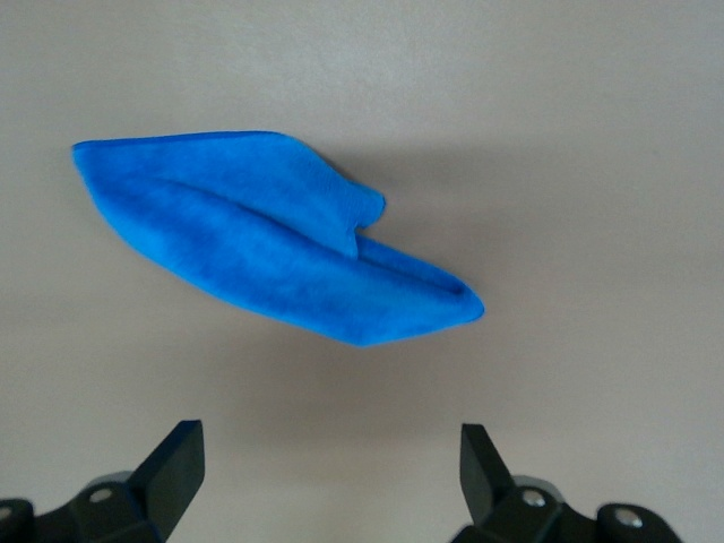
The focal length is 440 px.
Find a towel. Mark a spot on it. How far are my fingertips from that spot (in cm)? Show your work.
Where the fingertips would meet: pixel (336, 432), depth: about 16.4 cm
Towel: pixel (242, 214), depth: about 34.7 cm
Forward = object depth - fingertip depth = 34.7 - 16.4 = 18.3 cm
Right of the fingertips: about -8.6 cm
Down from the fingertips: about -10.6 cm
Distance = sqrt(forward^2 + right^2 + down^2) = sqrt(18.3^2 + (-8.6)^2 + (-10.6)^2) = 22.8 cm
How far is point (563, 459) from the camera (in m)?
0.456
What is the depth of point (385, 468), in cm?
45.5
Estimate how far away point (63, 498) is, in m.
0.461
